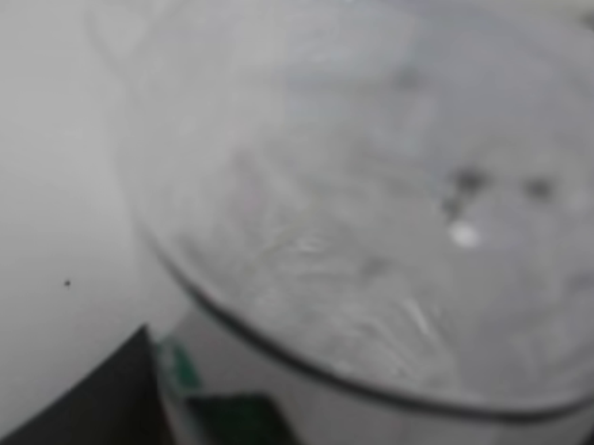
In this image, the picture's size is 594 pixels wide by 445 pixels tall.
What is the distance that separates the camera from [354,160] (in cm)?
25.5

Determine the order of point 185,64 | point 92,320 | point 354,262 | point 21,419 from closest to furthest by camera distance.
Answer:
1. point 21,419
2. point 92,320
3. point 354,262
4. point 185,64

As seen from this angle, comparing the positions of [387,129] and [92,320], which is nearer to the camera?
[92,320]

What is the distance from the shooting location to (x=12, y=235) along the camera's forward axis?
220 mm

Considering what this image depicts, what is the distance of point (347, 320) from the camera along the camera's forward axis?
20.8cm

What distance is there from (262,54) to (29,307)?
0.156 m

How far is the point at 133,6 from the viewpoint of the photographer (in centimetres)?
33.7

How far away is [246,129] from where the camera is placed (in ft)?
0.881

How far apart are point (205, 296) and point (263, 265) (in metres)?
0.022

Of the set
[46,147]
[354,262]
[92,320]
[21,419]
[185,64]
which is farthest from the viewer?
[185,64]

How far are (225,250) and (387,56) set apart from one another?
0.131 meters

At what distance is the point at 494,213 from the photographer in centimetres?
24.3

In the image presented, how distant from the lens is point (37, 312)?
0.200 meters

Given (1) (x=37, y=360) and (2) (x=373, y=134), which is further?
(2) (x=373, y=134)

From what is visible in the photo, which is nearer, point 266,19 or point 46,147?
point 46,147

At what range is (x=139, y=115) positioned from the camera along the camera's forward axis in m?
0.275

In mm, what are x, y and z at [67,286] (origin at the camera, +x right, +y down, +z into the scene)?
(-69, 19, 208)

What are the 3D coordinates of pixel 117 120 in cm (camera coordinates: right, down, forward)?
(-7.3, -4.2, 27.4)

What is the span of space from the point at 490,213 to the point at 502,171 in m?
0.024

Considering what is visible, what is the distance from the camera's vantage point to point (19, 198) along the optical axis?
0.233 m

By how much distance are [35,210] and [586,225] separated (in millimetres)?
194

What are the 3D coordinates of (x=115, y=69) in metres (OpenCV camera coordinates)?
(-0.081, -0.068, 0.298)

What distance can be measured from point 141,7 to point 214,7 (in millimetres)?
38
